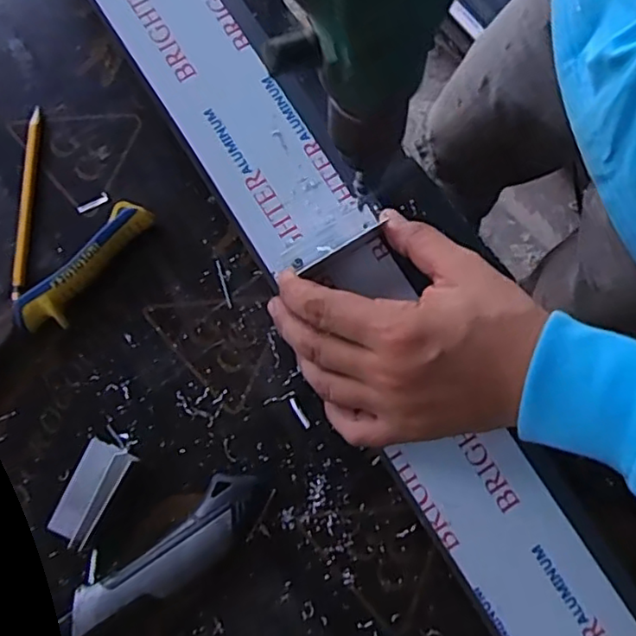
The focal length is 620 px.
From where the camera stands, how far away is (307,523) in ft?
1.270

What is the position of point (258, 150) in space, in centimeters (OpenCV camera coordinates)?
(-3.4, -9.7, 36.2)

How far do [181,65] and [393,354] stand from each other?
0.215 m

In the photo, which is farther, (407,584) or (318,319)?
(407,584)

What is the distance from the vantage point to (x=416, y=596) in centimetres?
37.8

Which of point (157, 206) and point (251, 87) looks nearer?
point (251, 87)

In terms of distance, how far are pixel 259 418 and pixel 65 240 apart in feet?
0.587

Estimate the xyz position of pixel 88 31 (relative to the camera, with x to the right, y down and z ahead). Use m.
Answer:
(-0.168, -0.210, 0.459)

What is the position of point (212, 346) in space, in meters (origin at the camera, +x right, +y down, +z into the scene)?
(-0.069, 0.019, 0.409)

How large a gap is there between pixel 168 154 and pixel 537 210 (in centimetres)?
97.1

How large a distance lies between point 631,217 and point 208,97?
1.000ft

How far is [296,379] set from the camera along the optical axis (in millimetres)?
405

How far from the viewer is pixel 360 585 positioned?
1.247 feet

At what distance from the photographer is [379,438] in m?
0.323

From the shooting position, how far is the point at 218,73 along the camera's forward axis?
0.367 meters

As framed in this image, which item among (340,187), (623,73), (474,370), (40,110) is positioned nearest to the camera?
(474,370)

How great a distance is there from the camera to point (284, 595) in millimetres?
378

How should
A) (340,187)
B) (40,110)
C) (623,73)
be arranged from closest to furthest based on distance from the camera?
(340,187)
(623,73)
(40,110)

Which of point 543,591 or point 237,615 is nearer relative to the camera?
point 543,591

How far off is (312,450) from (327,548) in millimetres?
59

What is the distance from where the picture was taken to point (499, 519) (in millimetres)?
332

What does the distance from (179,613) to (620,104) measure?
1.401 ft

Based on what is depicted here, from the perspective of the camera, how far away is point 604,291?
0.540 metres
